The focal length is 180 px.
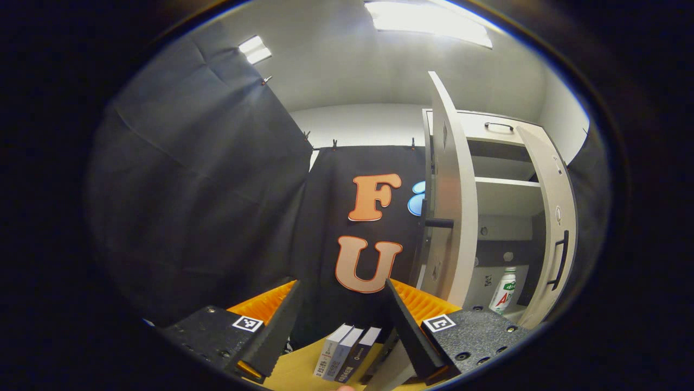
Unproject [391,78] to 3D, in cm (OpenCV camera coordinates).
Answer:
(47.1, -139.8, 133.7)

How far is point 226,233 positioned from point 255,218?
0.170 m

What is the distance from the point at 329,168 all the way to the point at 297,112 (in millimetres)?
1429

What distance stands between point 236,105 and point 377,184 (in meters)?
0.872

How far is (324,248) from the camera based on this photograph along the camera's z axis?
3.034ft

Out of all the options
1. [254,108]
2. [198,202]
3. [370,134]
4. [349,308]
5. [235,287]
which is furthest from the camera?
[370,134]

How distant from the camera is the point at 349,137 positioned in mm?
1485

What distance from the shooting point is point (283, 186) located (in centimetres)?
88.0

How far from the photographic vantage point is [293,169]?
995mm

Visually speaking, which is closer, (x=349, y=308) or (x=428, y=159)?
(x=428, y=159)

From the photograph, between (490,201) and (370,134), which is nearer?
(490,201)

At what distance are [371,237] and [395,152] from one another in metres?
0.637

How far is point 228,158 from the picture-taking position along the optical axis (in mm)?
506

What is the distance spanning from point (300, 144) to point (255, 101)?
0.515 m

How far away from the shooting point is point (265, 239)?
711 millimetres

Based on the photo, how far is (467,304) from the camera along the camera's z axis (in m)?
0.408

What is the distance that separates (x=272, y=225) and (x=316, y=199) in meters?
0.357

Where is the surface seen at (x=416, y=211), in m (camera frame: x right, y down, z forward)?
(0.381, 0.081, 0.878)

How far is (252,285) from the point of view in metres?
0.572

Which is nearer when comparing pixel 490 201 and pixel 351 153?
pixel 490 201

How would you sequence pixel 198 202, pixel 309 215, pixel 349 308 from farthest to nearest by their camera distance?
pixel 309 215
pixel 349 308
pixel 198 202

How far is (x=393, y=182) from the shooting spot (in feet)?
3.221

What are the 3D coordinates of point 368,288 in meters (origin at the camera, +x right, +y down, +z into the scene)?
(0.115, 0.522, 0.776)
